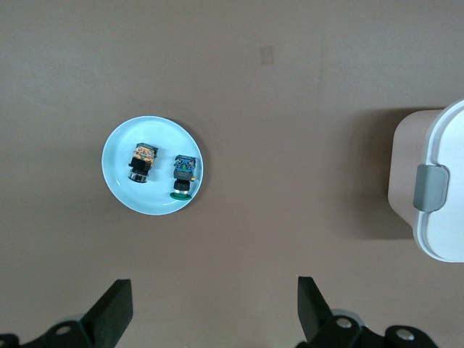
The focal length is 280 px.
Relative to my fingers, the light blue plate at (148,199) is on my left.
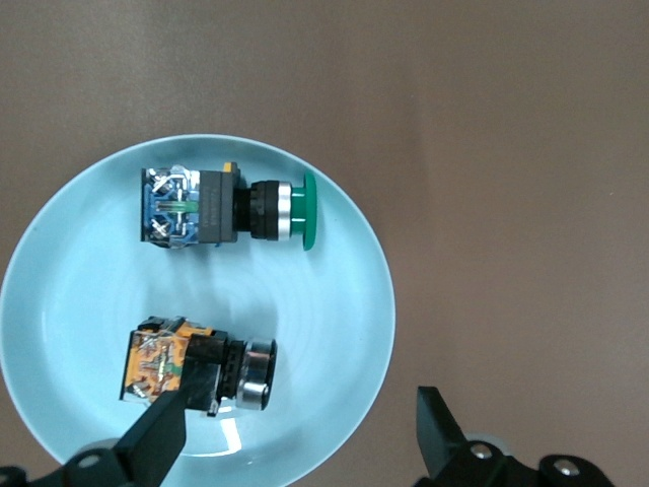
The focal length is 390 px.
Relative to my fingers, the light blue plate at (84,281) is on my left.
